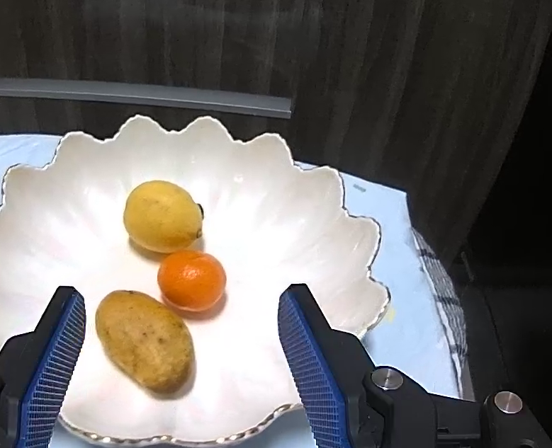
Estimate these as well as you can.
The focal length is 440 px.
Prompt: Which object has the greater depth, point [149, 230] or point [263, 20]?
Response: It would be point [263, 20].

Prompt: Checking: how far is point [215, 347] from my camera right now? I need it in inches.
Response: The camera is 11.3 inches from point [215, 347].

Prompt: 24 inches — is point [283, 434] closer than that to the camera?
Response: yes

Prompt: Camera-wise, point [52, 143] or point [401, 119], which is closer?
Response: Should be point [52, 143].

Prompt: Length of the straight line joining point [166, 417] and point [52, 143]? I need it in inches.
Response: Looks like 13.3 inches.

Prompt: Using depth, how far is point [283, 434] from point [401, 119]? I need it in inches.
Response: About 22.9 inches apart.

